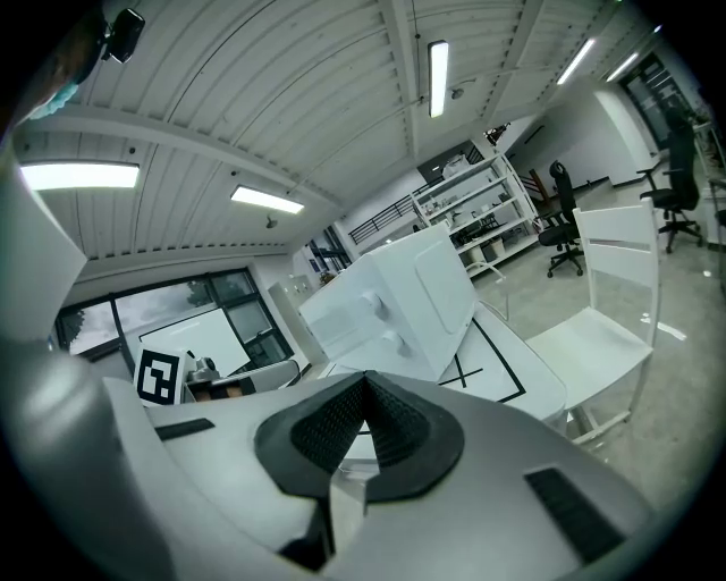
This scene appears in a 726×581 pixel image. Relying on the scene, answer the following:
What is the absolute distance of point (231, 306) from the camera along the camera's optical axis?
265.6 centimetres

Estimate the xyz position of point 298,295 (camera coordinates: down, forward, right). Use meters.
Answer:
(0.121, 3.369, -1.390)

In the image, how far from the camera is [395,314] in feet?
0.842

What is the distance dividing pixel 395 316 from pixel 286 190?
292.7 cm

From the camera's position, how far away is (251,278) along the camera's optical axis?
3.249 metres

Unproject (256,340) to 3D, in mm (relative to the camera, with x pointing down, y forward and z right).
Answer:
(956, 2805, -2045)

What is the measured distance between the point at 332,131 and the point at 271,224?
158.8cm

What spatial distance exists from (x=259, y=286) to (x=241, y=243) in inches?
37.40

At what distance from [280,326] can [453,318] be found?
11.843 ft

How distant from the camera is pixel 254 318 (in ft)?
9.818

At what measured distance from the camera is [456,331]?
315 mm

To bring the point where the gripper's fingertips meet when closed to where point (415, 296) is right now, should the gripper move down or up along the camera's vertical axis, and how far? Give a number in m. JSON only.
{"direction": "up", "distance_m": 0.042}

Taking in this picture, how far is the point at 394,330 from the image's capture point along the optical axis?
10.68 inches

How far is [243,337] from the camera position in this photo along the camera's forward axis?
103.02 inches

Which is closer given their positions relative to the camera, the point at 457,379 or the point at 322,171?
the point at 457,379

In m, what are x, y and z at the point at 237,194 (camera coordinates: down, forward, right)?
(-1.039, 1.466, -1.408)

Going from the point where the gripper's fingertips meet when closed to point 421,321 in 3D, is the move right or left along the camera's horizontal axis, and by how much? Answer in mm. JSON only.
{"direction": "right", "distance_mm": 94}

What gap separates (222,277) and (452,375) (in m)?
3.818

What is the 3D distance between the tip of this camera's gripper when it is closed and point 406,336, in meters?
0.169

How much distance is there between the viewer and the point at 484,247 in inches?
109.01

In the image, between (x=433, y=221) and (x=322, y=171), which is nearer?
(x=322, y=171)

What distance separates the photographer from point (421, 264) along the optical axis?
30.5cm

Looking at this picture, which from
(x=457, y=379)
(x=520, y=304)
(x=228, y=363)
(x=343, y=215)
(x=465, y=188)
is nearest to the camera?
(x=457, y=379)

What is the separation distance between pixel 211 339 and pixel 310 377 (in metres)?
1.733

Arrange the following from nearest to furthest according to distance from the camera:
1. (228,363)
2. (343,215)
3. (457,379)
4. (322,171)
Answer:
(457,379), (228,363), (322,171), (343,215)

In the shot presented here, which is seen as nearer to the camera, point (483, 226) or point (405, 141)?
point (405, 141)

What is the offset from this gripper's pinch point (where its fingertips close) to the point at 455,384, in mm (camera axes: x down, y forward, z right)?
(105, 140, 155)
